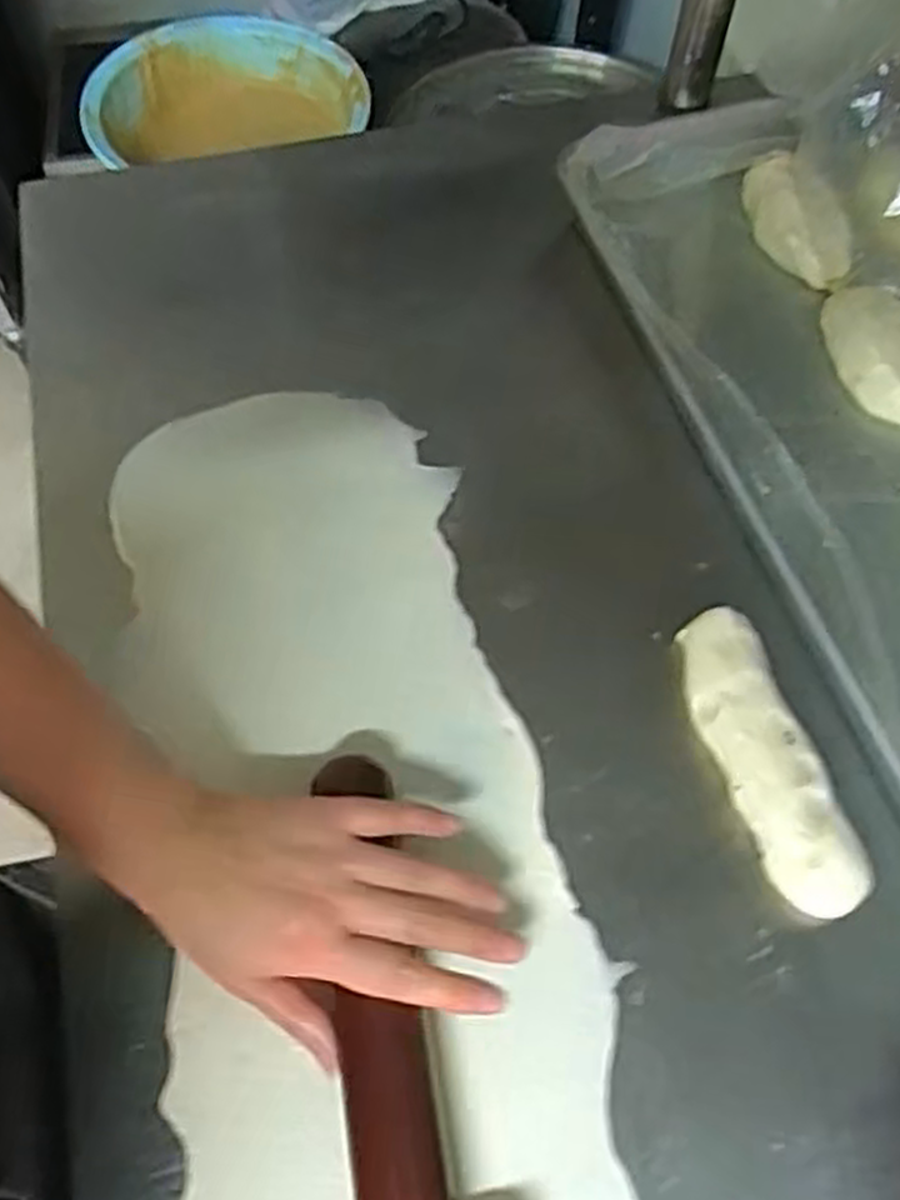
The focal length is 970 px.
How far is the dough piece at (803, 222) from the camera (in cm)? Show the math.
Opposite edges: (749, 168), (848, 275)
Real span ≈ 10.0 cm
Span in pixels = √((848 - 749)² + (275 - 168)²) = 146 px
Distance = focal length × real span / span in pixels = 970 × 10.0 / 146 = 66.4 cm
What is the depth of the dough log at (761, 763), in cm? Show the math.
Opposite edges: (695, 616), (843, 917)
Real span ≈ 17.0 cm
Span in pixels = √((843 - 695)² + (917 - 616)²) = 335 px
Distance = focal length × real span / span in pixels = 970 × 17.0 / 335 = 49.2 cm
